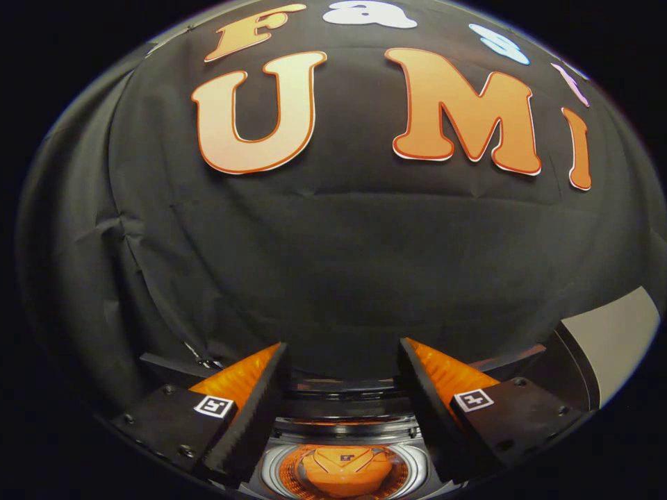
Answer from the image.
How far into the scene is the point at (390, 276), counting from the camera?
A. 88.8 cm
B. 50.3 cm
B.
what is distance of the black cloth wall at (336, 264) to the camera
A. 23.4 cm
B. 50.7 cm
B.
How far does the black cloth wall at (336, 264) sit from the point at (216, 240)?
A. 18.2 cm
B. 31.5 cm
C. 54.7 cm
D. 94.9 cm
B.
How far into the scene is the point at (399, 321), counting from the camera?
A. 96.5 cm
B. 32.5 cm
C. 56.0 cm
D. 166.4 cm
C.
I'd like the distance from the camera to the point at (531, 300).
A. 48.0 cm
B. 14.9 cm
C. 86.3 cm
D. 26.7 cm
A.
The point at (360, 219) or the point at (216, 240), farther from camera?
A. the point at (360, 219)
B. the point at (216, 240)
B.
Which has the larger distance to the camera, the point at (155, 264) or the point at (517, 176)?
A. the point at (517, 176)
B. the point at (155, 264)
B.
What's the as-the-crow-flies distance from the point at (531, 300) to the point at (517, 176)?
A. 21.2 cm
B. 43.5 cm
B.
